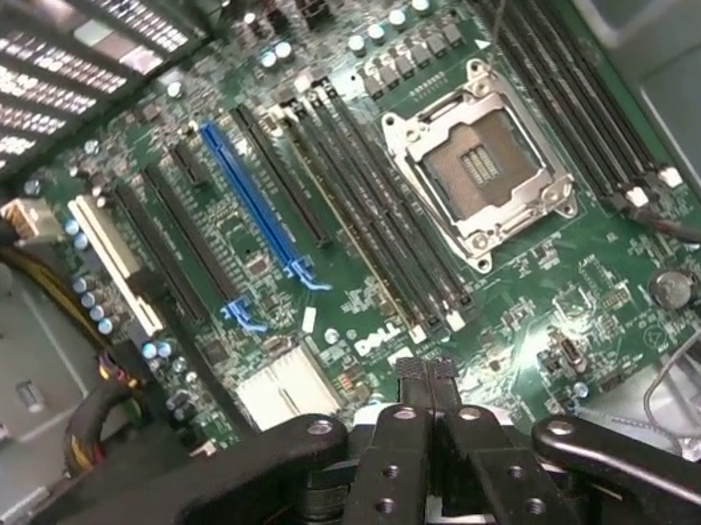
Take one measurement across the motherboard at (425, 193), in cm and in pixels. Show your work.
Physical size: about 30.4 cm
Opposite edges: (152, 367), (614, 74)
Size in pixels = sqrt((614 - 152)^2 + (367 - 74)^2) = 547 px
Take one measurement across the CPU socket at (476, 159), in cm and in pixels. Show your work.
Physical size: about 8.4 cm
Opposite edges: (437, 100), (521, 228)
Size in pixels = sqrt((521 - 437)^2 + (228 - 100)^2) = 153 px
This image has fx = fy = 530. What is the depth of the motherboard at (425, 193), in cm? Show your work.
Depth = focal length * physical size / size in pixels = 530 * 30.4 / 547 = 29.5 cm
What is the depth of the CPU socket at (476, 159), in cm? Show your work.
Depth = focal length * physical size / size in pixels = 530 * 8.4 / 153 = 29.1 cm
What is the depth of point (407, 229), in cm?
29.3
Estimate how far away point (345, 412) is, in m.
0.295
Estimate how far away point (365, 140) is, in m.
0.290
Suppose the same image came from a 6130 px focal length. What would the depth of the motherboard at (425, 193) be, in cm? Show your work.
Depth = focal length * physical size / size in pixels = 6130 * 30.4 / 547 = 340.7 cm
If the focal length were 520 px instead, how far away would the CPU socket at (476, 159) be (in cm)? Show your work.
Depth = focal length * physical size / size in pixels = 520 * 8.4 / 153 = 28.5 cm
